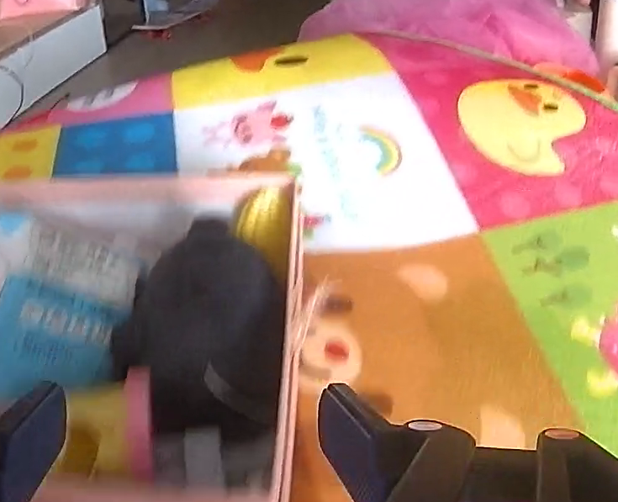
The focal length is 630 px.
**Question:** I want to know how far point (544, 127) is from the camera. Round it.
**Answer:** about 0.48 metres

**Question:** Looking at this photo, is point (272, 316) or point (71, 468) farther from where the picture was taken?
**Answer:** point (272, 316)

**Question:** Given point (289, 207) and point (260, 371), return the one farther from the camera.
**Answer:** point (289, 207)

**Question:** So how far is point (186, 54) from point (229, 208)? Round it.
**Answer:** about 2.13 metres

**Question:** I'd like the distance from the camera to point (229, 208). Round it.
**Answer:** about 0.32 metres

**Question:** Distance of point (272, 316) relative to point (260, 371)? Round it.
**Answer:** about 0.03 metres

